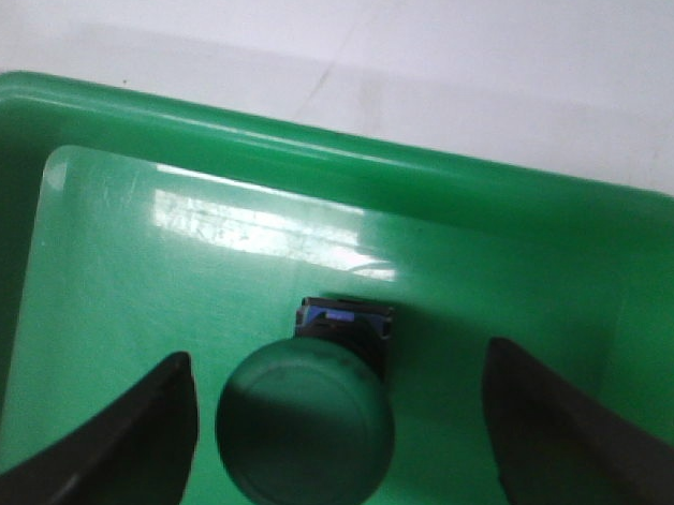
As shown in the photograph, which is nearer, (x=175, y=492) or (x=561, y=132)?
(x=175, y=492)

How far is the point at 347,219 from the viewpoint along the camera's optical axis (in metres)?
0.188

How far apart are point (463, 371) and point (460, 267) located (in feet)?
0.119

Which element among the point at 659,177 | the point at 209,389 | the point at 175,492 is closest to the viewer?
the point at 175,492

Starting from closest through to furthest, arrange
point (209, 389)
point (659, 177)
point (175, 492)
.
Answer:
point (175, 492) → point (659, 177) → point (209, 389)

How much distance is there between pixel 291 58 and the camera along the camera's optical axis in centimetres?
18.9

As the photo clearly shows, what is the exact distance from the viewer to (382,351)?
6.50 inches

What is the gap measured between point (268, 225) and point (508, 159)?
8.6 cm

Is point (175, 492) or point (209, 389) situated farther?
point (209, 389)

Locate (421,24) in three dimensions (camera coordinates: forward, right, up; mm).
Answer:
(181, 29, 78)

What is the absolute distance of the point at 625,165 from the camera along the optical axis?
17.4 centimetres

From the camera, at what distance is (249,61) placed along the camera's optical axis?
191 mm

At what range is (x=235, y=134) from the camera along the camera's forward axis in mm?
165

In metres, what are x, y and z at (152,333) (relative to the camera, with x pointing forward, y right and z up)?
(0.201, -0.070, -0.031)

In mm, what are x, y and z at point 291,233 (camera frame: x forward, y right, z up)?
(191, -17, 7)

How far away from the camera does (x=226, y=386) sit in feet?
0.381

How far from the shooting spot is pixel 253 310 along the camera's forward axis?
0.195 meters

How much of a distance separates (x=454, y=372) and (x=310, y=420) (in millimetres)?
89

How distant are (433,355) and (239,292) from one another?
0.240 ft

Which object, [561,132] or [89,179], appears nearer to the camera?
[561,132]

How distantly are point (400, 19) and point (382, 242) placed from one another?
0.254 ft

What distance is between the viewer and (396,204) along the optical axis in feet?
0.581

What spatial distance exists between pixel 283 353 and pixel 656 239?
0.111 meters
